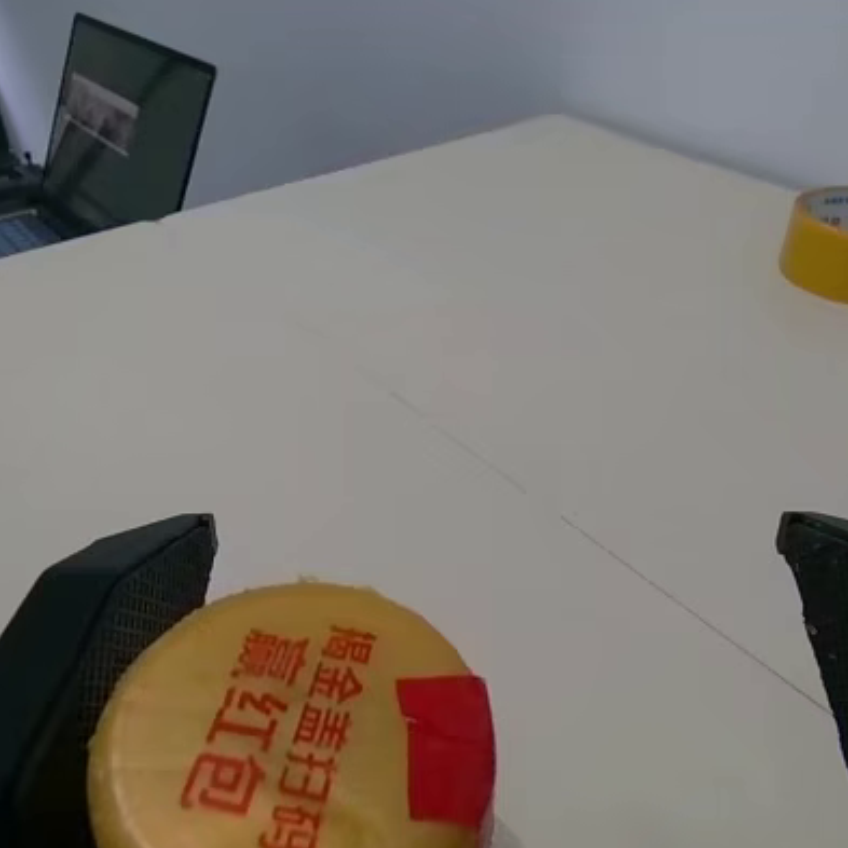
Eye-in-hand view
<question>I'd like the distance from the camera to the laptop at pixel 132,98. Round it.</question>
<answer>87 centimetres</answer>
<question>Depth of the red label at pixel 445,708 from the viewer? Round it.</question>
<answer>7 centimetres</answer>
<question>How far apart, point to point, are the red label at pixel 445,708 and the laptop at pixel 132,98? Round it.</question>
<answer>94 centimetres</answer>
